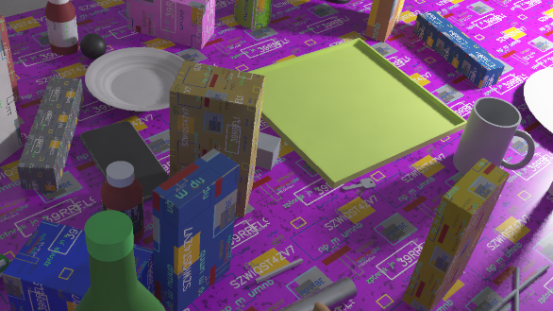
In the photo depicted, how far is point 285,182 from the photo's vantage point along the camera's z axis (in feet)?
3.036

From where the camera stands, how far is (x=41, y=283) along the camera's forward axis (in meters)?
0.678

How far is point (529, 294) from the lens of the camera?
2.692 ft

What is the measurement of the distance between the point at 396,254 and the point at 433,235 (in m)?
0.145

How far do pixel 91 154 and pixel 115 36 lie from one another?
30.4cm

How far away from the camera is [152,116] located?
1000mm

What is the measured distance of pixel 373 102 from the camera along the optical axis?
3.559 ft

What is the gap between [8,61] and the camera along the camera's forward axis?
946 millimetres

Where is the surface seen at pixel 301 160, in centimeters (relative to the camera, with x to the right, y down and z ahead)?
(3.6, 0.7, 96.4)

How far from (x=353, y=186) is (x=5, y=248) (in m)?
0.448

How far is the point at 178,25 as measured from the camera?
1.128 metres

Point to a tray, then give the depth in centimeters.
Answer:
[351,111], 106.1 centimeters

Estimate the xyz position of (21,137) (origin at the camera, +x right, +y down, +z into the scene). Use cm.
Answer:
(-33.8, -2.3, 91.3)

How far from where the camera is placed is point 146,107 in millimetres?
998

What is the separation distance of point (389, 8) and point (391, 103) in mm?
204

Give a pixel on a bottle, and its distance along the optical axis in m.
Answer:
(124, 195), 0.764 m
